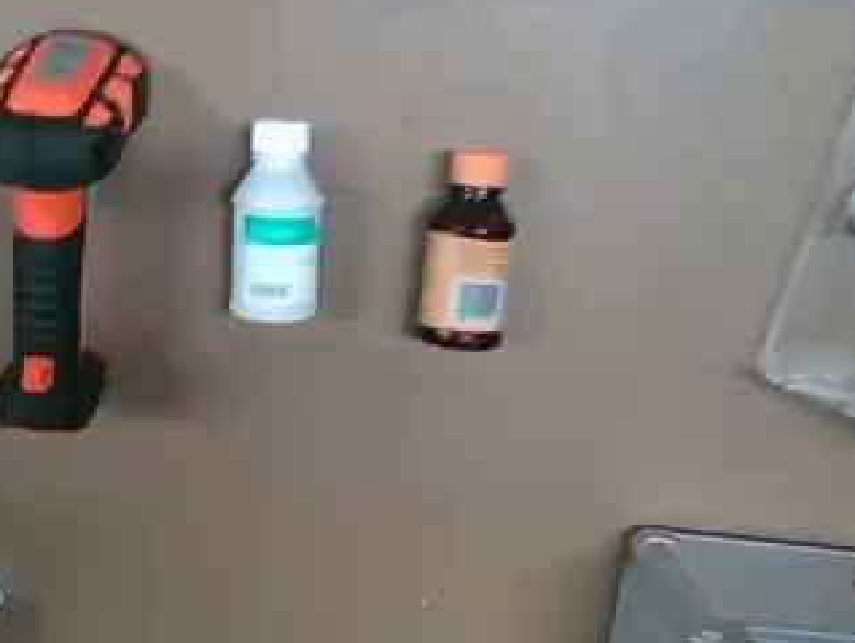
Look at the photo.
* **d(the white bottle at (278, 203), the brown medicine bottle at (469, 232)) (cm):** 9.6
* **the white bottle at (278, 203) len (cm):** 9.8
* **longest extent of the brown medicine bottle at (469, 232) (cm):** 9.9
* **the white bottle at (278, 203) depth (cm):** 51.4
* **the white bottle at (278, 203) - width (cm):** 4.4
